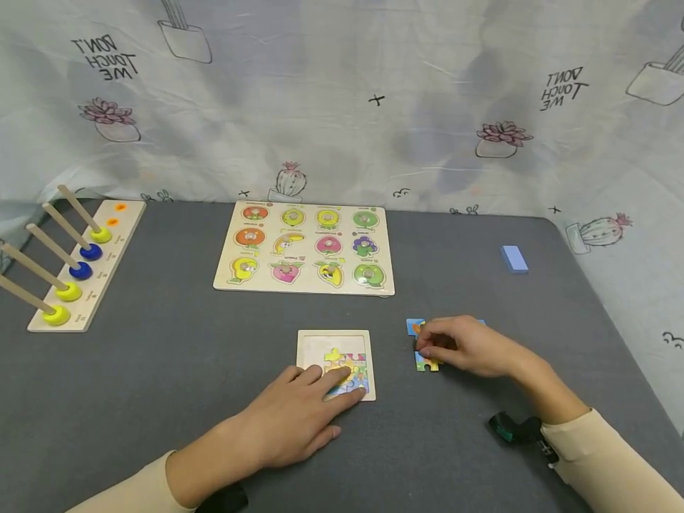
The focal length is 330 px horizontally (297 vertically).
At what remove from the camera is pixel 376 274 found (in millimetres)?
579

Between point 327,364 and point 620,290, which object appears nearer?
point 327,364

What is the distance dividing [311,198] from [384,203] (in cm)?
14.9

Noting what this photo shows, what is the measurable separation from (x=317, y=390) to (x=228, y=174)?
45.3 cm

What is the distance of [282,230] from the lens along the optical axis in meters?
0.625

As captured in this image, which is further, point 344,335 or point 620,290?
point 620,290

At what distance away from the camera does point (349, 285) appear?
56.0 centimetres

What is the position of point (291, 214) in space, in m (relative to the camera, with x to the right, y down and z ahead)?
(-0.099, -0.092, 0.655)

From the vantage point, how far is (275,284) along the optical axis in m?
0.548

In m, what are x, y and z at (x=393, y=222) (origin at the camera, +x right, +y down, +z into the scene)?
(0.102, -0.075, 0.667)

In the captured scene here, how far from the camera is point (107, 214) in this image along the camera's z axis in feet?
1.988

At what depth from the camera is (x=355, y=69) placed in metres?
0.451

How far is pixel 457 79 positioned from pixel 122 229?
24.06 inches

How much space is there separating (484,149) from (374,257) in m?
0.281

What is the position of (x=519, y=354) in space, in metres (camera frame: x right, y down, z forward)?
(0.214, 0.131, 0.406)

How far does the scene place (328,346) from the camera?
0.495 meters

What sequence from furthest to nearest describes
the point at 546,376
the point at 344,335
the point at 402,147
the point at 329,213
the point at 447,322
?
the point at 329,213
the point at 402,147
the point at 344,335
the point at 447,322
the point at 546,376

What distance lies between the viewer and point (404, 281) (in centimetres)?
58.3

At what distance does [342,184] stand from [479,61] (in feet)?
0.982

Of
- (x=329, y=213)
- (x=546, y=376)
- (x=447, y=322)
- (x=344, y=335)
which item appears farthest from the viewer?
(x=329, y=213)

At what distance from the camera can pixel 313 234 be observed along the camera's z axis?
2.060 feet

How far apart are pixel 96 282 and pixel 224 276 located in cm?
19.6

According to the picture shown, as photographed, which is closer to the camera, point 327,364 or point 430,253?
point 327,364
